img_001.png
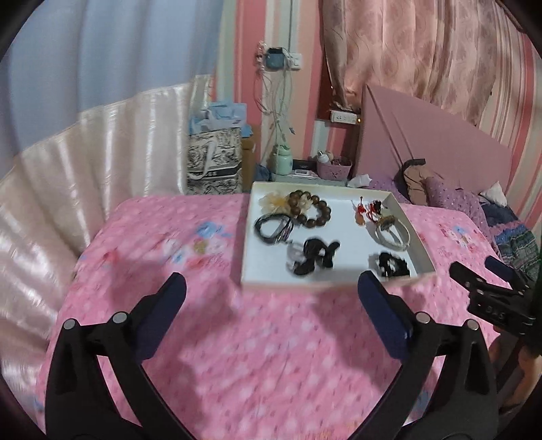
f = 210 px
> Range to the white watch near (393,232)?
Approximately 385 mm.
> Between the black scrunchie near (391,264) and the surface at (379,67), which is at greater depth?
The surface at (379,67) sits farther back.
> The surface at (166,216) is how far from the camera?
386 mm, roughly.
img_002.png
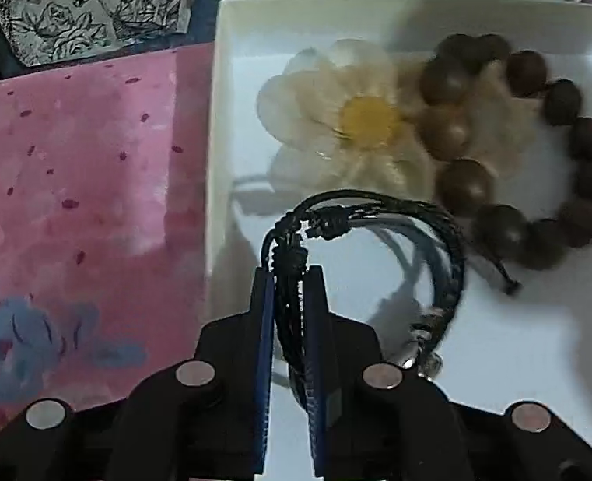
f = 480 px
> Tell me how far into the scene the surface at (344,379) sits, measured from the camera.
The depth is 82 mm.
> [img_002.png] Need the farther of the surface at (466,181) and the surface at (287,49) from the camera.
I think the surface at (287,49).
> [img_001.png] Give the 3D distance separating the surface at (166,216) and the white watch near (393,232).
About 469 mm.
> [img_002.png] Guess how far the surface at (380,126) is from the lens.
It's about 157 mm away.
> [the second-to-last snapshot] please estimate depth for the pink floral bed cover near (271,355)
About 213 mm from the camera.
